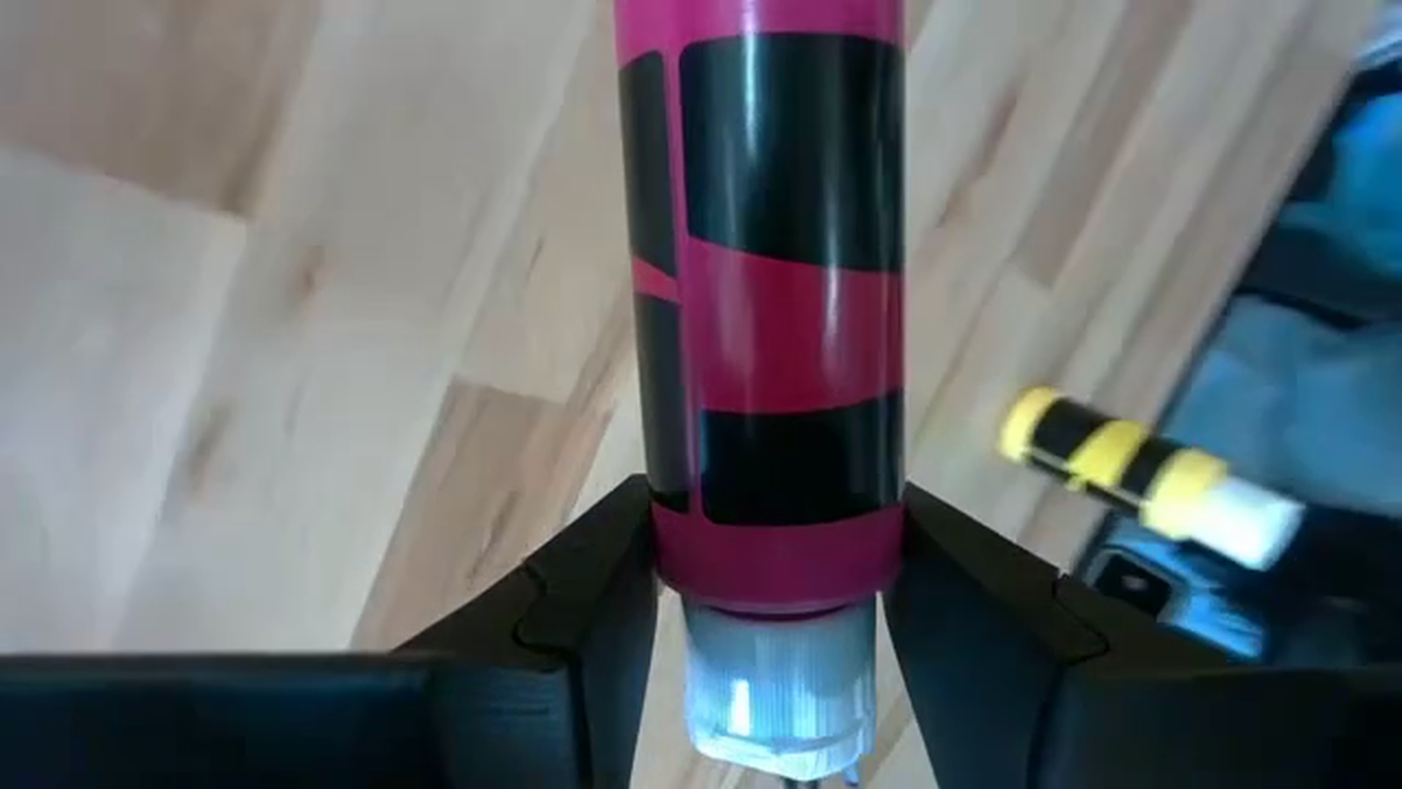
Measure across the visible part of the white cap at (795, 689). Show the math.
True size ≈ 2.4 cm
Opposite edges: (687, 691), (873, 688)
Size in the image = √((873 - 687)² + (691 - 688)²) = 186 px
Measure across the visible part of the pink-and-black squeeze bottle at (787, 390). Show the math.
True size ≈ 3.1 cm
Opposite edges: (642, 390), (901, 390)
Size in the image = 901 - 642 = 259 px
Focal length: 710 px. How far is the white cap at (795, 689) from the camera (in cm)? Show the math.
Depth = focal length × true size / size in the image = 710 × 2.4 / 186 = 9.2 cm
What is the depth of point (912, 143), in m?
0.207
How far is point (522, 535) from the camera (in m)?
0.182
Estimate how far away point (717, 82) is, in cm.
7.4
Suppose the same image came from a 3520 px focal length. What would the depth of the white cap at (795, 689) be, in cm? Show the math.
Depth = focal length × true size / size in the image = 3520 × 2.4 / 186 = 45.4 cm
